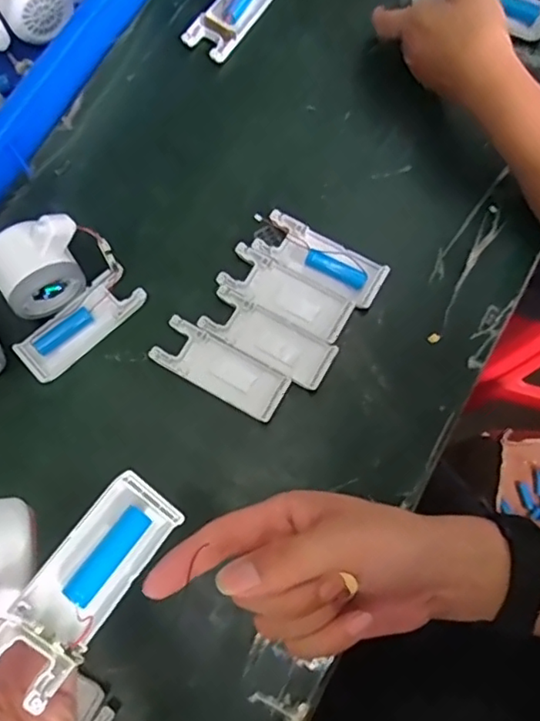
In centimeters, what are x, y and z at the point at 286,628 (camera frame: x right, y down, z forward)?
(0.8, 13.5, 29.6)

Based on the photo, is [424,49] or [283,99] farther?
[283,99]

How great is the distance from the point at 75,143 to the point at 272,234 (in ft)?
0.612

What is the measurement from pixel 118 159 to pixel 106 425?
232mm

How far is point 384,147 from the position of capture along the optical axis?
1.703ft

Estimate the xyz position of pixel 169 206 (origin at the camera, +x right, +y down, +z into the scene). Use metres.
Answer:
(-0.086, -0.131, 0.508)

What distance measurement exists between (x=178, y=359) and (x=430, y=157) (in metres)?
0.278

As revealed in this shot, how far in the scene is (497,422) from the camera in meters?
1.146

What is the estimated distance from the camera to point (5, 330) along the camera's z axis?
1.497 ft

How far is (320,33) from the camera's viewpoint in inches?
22.00

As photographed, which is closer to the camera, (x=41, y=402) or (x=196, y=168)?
(x=41, y=402)

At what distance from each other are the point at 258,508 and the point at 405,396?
0.631 feet

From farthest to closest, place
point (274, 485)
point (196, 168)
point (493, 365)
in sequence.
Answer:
point (493, 365), point (196, 168), point (274, 485)

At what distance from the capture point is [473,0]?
0.440 metres

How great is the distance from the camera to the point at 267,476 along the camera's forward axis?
17.48 inches

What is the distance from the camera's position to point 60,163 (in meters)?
0.503

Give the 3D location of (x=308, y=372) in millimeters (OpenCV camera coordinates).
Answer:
(29, 10, 458)

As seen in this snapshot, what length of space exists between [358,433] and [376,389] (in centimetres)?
3.7

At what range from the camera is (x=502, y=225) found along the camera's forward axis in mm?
493

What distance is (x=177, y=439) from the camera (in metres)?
0.457

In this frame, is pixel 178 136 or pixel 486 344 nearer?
pixel 486 344

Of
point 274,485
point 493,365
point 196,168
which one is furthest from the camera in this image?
point 493,365

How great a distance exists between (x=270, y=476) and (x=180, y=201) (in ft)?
0.800
